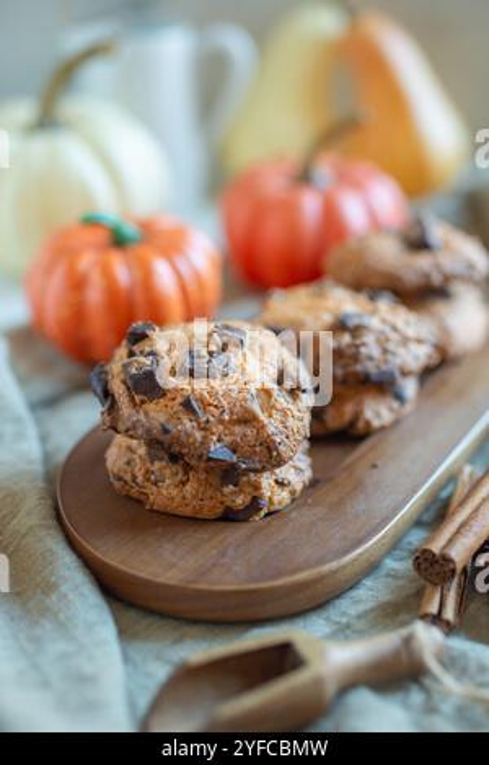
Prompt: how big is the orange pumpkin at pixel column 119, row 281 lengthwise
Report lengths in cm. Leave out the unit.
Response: 8

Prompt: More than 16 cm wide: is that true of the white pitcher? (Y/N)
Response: N

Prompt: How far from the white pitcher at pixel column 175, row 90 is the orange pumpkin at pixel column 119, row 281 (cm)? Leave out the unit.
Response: 21

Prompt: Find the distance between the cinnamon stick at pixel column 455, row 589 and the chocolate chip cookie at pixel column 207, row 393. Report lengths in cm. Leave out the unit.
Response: 10

